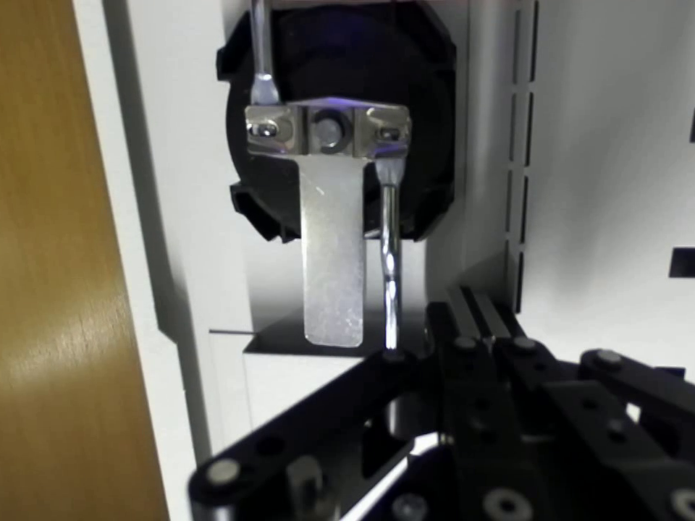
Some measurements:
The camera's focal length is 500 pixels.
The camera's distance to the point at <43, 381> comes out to 1.34 m.
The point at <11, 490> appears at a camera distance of 1.45 m.
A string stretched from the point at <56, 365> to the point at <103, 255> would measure 0.34 m.
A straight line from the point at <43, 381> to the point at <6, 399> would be 0.12 m long.
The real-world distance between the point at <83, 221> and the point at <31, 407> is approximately 0.55 m.
